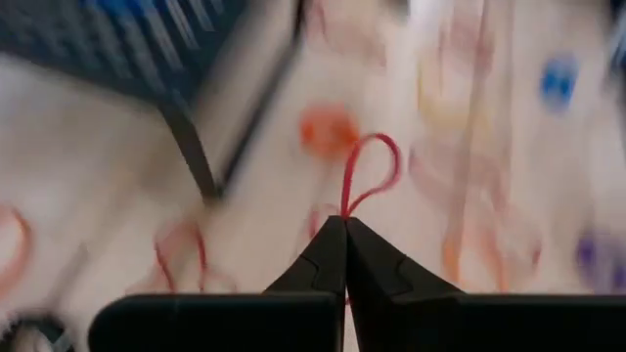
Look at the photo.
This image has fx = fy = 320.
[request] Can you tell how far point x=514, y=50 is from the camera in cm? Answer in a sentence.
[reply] I'd estimate 40.7 cm.
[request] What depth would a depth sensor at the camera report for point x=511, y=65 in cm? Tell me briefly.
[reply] Somewhere near 39.4 cm.
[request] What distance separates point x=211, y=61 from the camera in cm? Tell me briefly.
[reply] Approximately 14.9 cm.
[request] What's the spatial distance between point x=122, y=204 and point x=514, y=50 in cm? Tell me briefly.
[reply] Somewhere around 47.8 cm.
